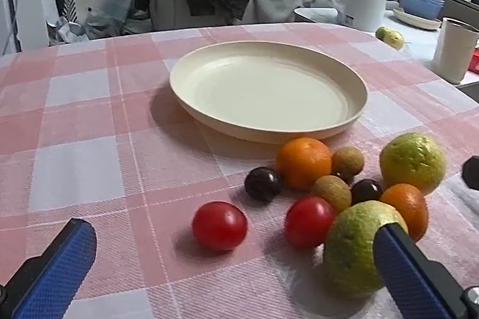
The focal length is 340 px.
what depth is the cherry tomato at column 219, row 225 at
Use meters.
The cherry tomato at column 219, row 225 appears at a camera distance of 0.191 m.

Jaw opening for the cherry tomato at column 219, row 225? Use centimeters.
The true width of the cherry tomato at column 219, row 225 is 3.3 cm.

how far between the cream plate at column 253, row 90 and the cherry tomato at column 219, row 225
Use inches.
The 3D distance between the cream plate at column 253, row 90 and the cherry tomato at column 219, row 225 comes to 7.8 in.

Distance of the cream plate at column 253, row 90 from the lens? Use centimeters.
From the viewpoint of this photo, the cream plate at column 253, row 90 is 36.2 cm away.

